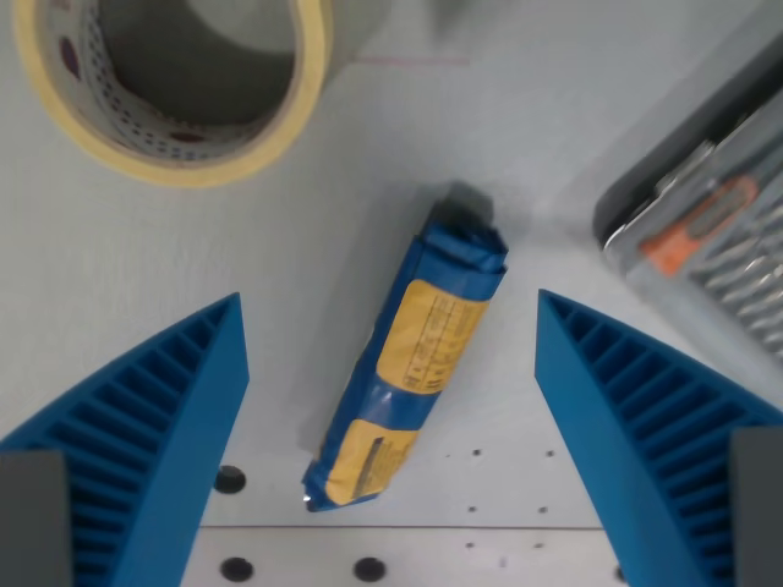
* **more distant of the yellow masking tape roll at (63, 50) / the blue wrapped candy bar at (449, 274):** The blue wrapped candy bar
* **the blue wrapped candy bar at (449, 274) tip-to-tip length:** 6 inches
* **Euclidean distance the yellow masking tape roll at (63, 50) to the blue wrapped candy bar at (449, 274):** 6 inches
